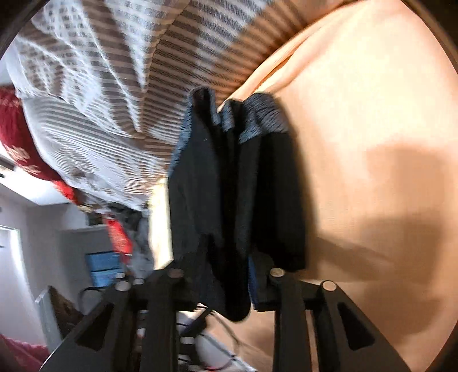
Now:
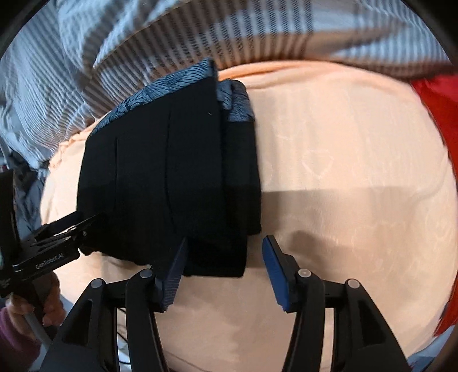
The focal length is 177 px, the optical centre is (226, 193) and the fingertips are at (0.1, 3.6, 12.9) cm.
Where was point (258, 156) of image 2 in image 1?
[303, 171]
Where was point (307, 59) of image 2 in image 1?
[312, 22]
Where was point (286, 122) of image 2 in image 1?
[325, 115]
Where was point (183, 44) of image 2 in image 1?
[194, 75]
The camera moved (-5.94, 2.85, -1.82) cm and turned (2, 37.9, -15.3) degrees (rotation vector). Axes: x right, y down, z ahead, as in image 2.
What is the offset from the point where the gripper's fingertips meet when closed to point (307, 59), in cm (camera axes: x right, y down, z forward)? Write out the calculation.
In image 1: (312, 22)
Lens distortion: too large to triangulate
Depth ≈ 17.0 cm
Right of the camera ≈ 11.0 cm
Down from the camera ≈ -18.3 cm
From the fingertips = (right, down, depth) - fingertips = (11.0, -18.3, 17.0) - (0.1, 3.6, 12.9) = (10.9, -21.9, 4.1) cm
Between the fingers? no
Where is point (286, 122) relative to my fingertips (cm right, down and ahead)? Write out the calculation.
In image 1: (325, 115)
Lens distortion: too large to triangulate
Depth ≈ 17.1 cm
Right of the camera ≈ 6.4 cm
Down from the camera ≈ -7.7 cm
From the fingertips = (right, down, depth) - fingertips = (6.4, -7.7, 17.1) - (0.1, 3.6, 12.9) = (6.3, -11.3, 4.2) cm
Between the fingers? no
